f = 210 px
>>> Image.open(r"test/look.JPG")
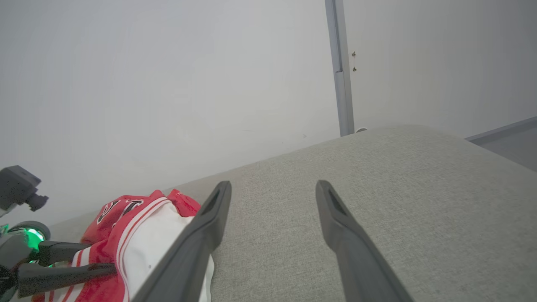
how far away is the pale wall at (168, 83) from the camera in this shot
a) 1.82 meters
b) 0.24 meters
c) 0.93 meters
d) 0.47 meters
d
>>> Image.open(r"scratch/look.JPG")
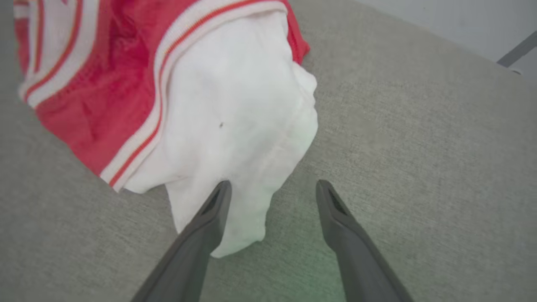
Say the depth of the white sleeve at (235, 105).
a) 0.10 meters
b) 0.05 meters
a
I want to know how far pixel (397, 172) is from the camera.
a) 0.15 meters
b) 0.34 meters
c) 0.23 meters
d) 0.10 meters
a
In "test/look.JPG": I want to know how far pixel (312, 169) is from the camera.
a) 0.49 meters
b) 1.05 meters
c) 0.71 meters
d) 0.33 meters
d
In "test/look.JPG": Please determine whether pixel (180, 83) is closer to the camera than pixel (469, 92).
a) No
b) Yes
b
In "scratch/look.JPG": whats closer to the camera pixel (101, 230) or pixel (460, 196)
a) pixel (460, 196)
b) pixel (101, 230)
b
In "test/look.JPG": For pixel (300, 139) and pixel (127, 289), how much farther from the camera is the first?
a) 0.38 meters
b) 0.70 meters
a
